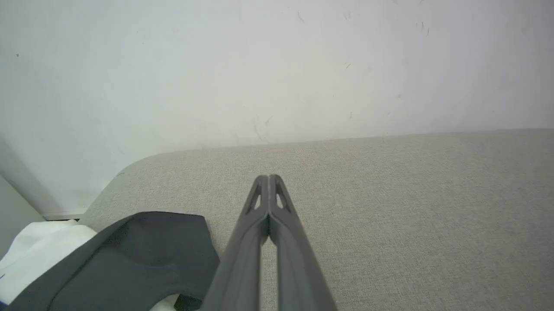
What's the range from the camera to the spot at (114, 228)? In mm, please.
192 millimeters.
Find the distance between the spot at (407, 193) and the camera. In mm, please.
288 millimeters.
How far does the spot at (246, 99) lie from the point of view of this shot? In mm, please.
535 millimeters.
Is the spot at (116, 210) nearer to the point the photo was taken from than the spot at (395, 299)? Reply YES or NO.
NO.
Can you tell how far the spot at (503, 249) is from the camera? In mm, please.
213 millimeters.
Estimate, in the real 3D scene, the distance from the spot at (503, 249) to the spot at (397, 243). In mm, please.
112 millimeters.
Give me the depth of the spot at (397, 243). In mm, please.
229 millimeters.
